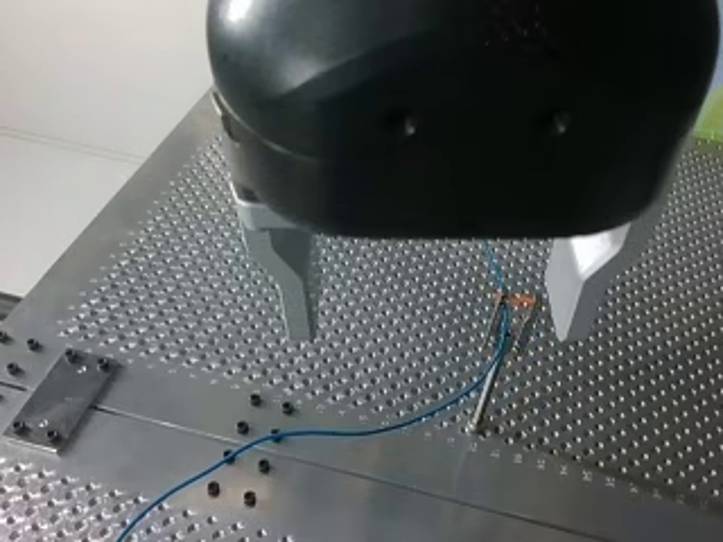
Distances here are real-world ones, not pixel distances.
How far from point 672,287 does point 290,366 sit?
0.44 meters

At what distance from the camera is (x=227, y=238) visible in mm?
774

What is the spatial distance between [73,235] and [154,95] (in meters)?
0.42

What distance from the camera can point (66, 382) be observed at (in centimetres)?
60.9

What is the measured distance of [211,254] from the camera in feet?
2.47

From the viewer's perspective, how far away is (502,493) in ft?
1.85

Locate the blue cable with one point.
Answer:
[394,430]

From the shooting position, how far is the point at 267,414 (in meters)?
0.60

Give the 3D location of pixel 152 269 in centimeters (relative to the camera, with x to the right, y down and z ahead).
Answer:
(-21.8, -0.1, 72.8)

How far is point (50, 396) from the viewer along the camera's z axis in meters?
0.60

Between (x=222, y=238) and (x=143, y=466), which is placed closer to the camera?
(x=143, y=466)

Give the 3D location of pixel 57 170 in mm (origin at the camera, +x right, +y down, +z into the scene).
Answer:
(-854, -282, 1981)

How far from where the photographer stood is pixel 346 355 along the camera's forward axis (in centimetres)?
66.1

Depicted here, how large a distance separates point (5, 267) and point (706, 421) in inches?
62.83

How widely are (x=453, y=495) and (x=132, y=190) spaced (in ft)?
1.69

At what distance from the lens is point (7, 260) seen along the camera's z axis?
1713 millimetres

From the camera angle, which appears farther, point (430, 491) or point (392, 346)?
point (392, 346)

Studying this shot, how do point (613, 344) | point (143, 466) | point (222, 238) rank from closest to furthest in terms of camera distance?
point (143, 466) < point (613, 344) < point (222, 238)
